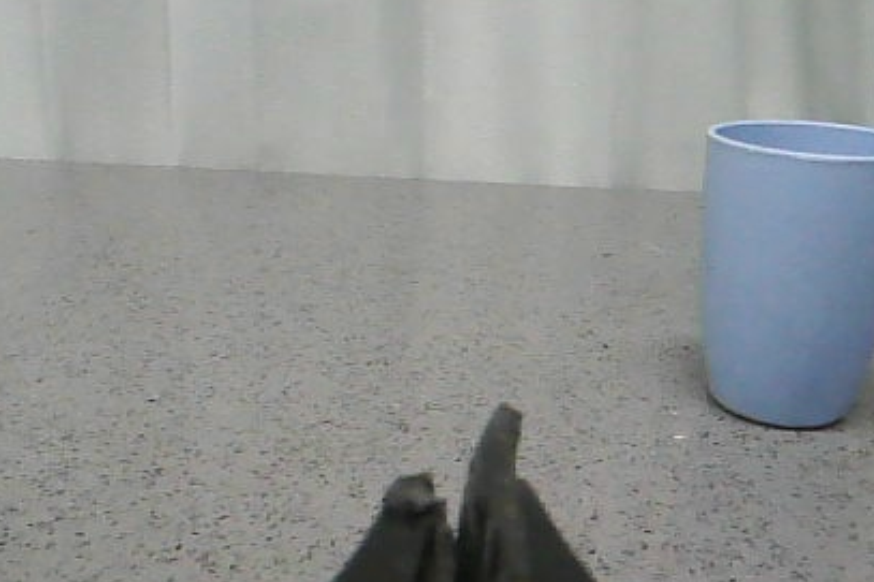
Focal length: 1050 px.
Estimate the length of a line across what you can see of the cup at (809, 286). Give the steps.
Physical size ~ 12.1 cm
Edge pixels: (800, 425), (820, 123)
Apparent size = sqrt((820 - 800)**2 + (425 - 123)**2) = 303 px
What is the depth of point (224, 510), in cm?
32.3
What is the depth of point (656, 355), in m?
0.467
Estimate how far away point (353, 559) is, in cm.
10.1
